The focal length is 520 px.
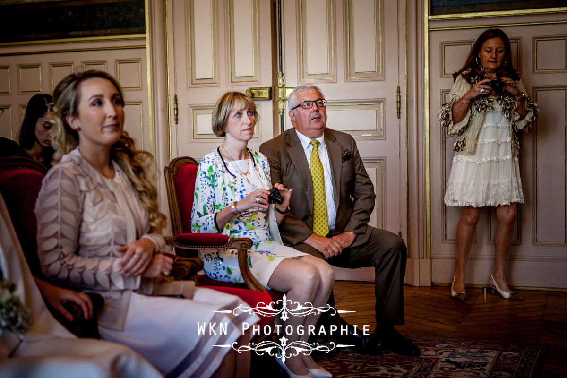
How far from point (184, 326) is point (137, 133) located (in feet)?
11.0

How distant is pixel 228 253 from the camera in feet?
7.63

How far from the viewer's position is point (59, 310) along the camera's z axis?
52.3 inches

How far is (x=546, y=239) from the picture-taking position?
12.9ft

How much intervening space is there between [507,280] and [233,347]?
10.0 feet

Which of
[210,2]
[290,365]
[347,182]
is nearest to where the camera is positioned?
[290,365]

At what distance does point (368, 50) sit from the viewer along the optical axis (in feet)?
13.5

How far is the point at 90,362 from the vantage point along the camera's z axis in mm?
1056

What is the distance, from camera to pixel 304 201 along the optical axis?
2.80m

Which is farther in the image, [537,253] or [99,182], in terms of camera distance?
[537,253]

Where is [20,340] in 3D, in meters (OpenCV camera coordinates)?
(-0.60, 0.35, 1.18)

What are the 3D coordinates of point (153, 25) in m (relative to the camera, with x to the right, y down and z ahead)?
(-1.09, -1.38, 4.39)

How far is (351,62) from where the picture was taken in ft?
13.6

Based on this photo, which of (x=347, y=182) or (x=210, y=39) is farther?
(x=210, y=39)

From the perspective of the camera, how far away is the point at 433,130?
405 cm

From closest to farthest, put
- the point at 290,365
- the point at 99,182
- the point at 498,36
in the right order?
the point at 99,182 → the point at 290,365 → the point at 498,36

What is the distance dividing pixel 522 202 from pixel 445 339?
1.51 meters

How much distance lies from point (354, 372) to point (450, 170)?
215cm

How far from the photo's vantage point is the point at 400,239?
2.76 metres

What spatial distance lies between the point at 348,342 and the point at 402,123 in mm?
1930

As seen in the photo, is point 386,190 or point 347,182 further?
point 386,190

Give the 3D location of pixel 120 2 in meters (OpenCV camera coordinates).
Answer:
(-1.41, -1.61, 4.50)

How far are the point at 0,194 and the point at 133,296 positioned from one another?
17.9 inches
